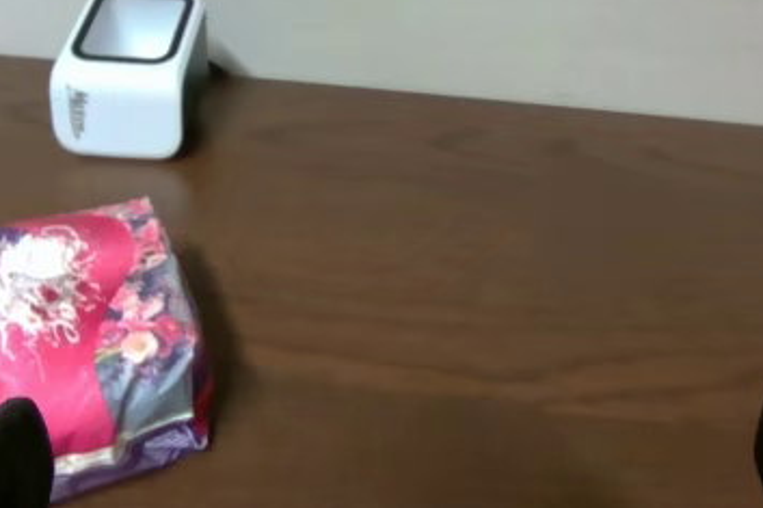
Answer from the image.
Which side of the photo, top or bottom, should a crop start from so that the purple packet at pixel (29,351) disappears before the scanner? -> Bottom.
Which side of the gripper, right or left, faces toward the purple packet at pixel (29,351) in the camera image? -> Left.
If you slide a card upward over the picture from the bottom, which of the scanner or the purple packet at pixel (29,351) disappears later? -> The scanner.
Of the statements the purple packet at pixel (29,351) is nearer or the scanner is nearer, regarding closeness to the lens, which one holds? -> The purple packet is nearer.
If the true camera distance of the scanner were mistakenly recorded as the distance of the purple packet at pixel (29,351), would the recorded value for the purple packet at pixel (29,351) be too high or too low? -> Too high.
